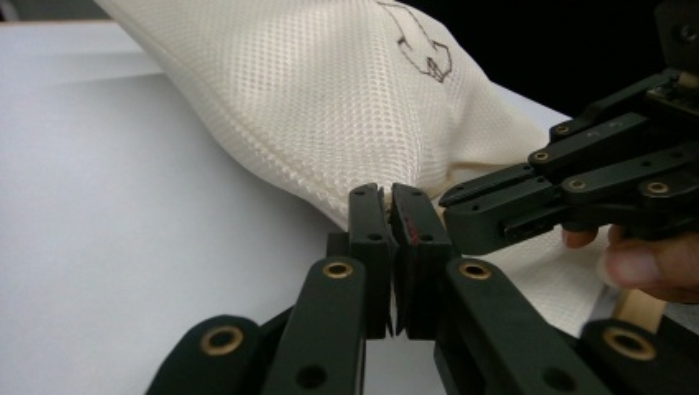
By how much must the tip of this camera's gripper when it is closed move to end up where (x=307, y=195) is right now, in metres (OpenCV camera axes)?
(-0.028, -0.009, 0.039)

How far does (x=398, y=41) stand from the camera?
221mm

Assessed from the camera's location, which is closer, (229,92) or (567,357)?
(567,357)

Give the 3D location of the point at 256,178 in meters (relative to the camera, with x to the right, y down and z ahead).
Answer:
(-0.060, -0.012, 0.229)

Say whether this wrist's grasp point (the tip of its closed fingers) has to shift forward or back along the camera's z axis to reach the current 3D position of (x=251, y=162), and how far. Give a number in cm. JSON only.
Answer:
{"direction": "forward", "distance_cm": 5.4}

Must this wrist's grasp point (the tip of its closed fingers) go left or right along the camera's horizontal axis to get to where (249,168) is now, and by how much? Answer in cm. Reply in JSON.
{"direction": "left", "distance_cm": 5.7}

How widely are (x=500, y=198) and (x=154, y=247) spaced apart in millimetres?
159

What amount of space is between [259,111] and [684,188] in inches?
6.64

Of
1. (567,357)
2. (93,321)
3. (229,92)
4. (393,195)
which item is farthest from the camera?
(229,92)

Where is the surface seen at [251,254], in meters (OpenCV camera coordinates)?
(-0.050, 0.029, 0.184)

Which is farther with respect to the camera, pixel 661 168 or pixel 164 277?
pixel 164 277

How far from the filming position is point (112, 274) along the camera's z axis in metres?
0.160

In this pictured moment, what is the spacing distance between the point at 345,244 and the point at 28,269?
0.498 feet

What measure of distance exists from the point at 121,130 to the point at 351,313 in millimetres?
244

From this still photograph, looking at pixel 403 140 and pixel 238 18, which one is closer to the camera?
pixel 403 140

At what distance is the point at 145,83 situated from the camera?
0.292 meters

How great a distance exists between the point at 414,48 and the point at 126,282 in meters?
0.207

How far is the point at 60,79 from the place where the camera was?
10.70 inches

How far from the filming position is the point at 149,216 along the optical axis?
0.189m

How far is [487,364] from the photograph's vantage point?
0.055 m

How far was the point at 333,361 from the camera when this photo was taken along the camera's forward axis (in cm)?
5.1

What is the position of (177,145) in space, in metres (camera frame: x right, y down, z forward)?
(-0.114, -0.035, 0.236)

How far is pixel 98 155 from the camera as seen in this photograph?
0.217 meters

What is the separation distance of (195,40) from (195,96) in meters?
0.031

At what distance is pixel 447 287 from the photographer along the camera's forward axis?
0.239ft

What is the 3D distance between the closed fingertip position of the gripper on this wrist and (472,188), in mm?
49

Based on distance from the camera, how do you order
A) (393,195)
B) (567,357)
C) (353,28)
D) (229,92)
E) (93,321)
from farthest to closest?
(353,28)
(229,92)
(93,321)
(393,195)
(567,357)
